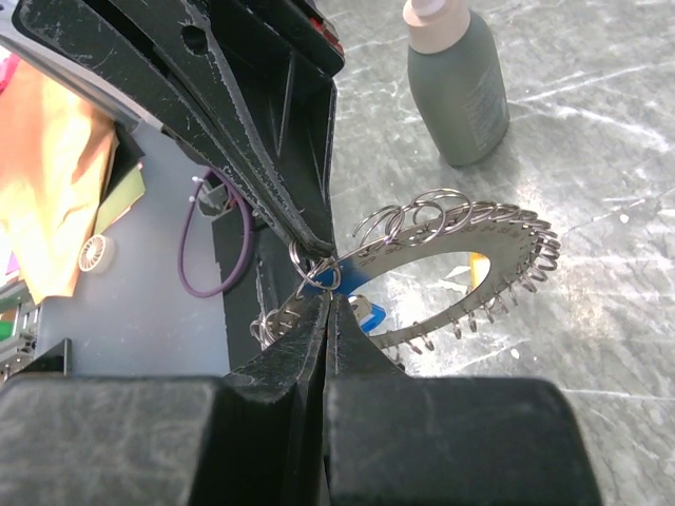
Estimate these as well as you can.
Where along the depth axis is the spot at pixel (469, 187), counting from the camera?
41.2 centimeters
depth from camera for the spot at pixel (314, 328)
10.6 centimeters
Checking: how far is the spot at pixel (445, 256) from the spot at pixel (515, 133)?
14.3 centimeters
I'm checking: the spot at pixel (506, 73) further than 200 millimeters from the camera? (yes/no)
yes
